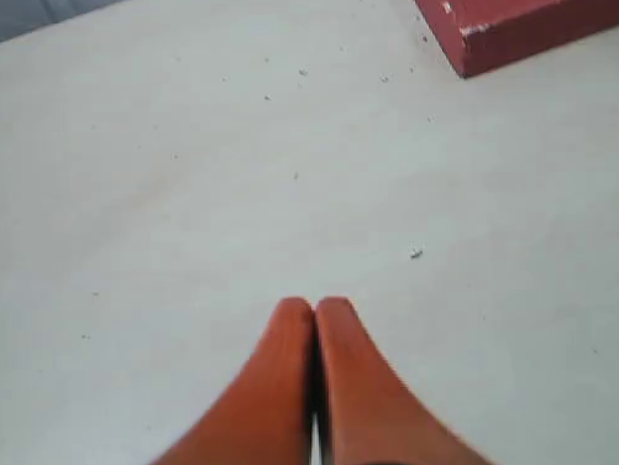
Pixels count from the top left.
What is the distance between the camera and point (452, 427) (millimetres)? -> 336 mm
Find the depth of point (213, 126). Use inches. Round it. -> 18 in
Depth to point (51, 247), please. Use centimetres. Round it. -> 43 cm
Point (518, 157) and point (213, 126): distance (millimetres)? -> 218 mm
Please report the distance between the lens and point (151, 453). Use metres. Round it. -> 0.36 m
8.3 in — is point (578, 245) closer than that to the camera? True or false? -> false
